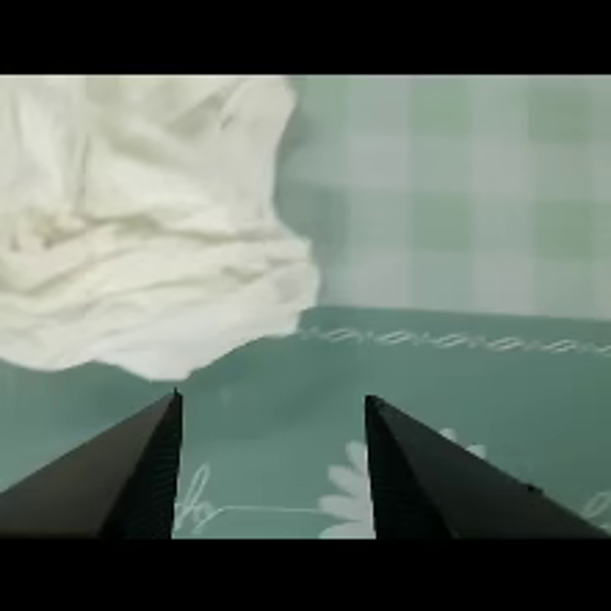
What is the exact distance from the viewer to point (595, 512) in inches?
16.28

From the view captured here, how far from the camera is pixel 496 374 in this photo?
417 millimetres

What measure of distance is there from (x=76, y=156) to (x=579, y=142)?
1.014 feet

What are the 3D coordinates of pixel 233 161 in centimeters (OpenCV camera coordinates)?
(-4.3, -8.6, 39.7)

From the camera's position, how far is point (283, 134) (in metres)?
0.418

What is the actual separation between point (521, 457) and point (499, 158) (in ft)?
0.619

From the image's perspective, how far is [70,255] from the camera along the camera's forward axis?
0.345m

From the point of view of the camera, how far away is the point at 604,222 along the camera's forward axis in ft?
1.414

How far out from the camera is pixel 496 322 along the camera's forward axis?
0.420 meters

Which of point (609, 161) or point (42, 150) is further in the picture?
point (609, 161)

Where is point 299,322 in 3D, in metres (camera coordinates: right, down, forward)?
(-0.003, 0.010, 0.411)

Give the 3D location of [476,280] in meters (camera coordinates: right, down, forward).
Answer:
(0.108, -0.016, 0.421)

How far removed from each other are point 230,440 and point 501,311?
187 millimetres

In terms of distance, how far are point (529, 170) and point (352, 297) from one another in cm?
14.1

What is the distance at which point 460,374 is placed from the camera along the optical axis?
1.363 ft

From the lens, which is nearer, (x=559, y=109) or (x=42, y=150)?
(x=42, y=150)

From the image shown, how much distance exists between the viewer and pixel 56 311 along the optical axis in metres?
0.340

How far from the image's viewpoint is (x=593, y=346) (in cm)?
42.3

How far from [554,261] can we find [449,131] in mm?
106
